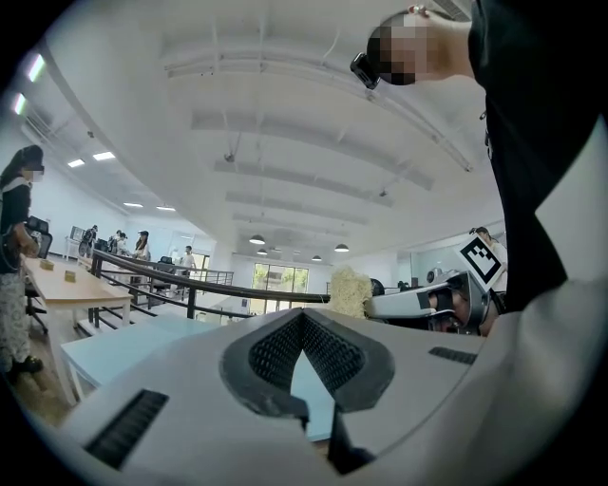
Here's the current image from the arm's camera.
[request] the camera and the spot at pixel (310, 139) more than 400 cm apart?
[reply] no
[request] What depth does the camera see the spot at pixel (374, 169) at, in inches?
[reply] Maybe 122.6 in.
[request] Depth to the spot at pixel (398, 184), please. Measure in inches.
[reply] Its depth is about 132.4 in.
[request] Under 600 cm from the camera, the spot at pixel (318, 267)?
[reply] no
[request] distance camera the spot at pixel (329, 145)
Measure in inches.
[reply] I'd say 96.1 in.
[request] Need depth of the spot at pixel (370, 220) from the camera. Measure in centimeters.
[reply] It's roughly 548.0 cm from the lens.
